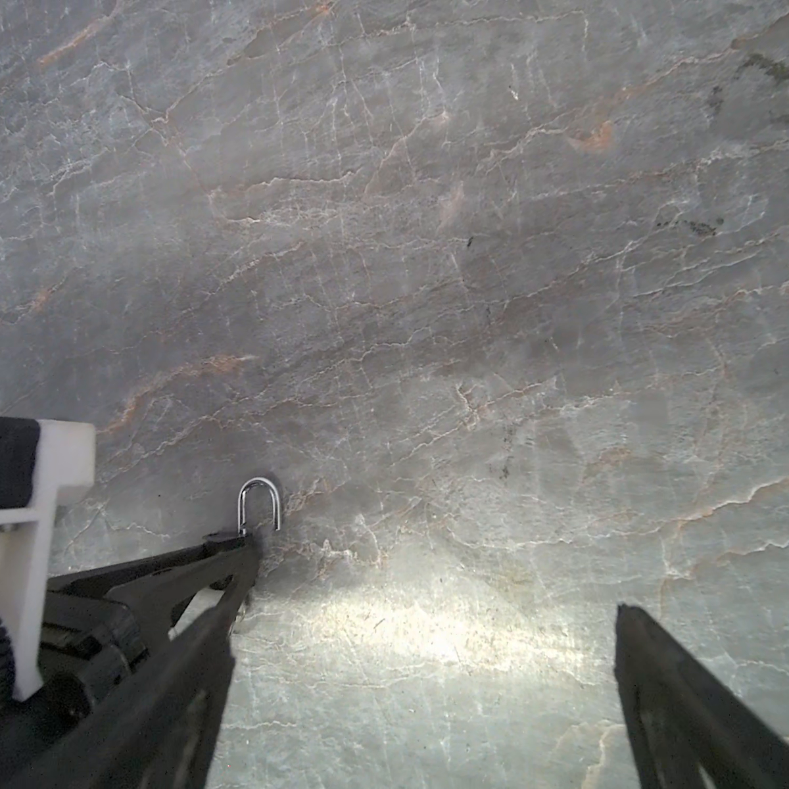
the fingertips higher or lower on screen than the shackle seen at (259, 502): lower
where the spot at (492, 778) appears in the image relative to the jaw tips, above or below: below
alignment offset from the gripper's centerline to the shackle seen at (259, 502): 94 mm to the left, 92 mm down
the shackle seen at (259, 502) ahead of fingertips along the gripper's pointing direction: 144 mm
